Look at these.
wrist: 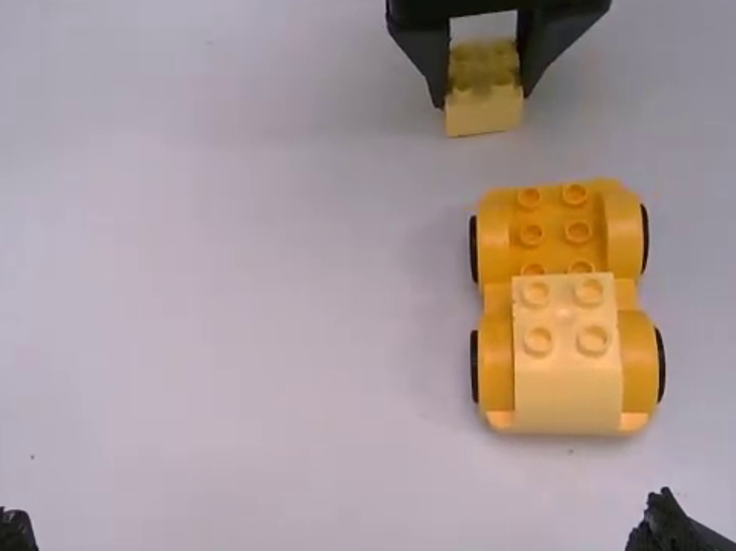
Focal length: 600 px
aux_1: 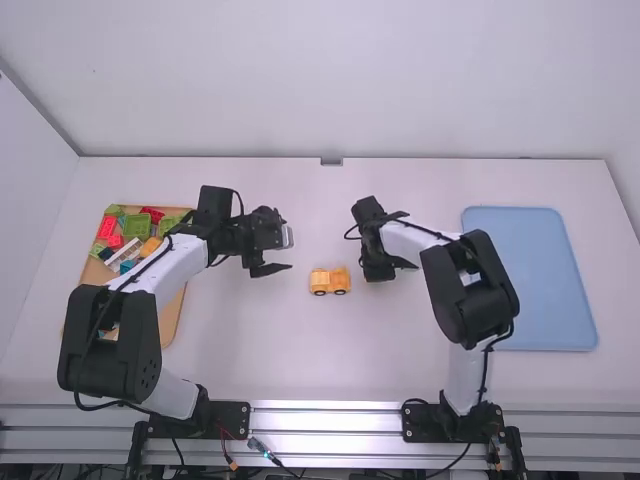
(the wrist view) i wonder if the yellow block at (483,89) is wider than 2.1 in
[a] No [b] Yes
[a]

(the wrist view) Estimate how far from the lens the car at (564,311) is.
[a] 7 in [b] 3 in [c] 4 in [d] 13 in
[a]

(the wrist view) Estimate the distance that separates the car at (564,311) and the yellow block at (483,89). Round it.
4 in.

